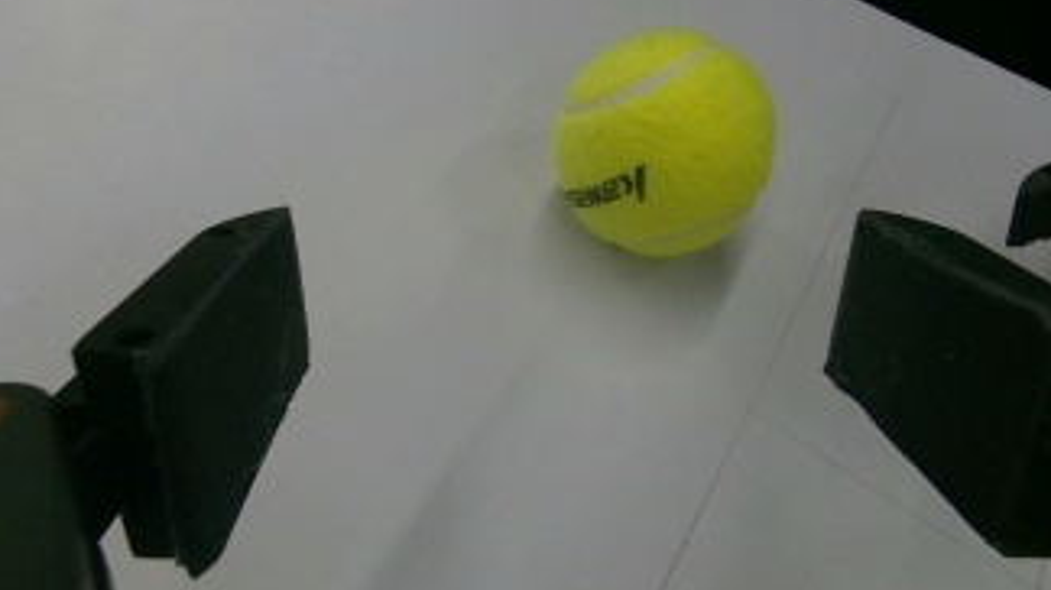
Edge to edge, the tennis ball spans 62 mm.
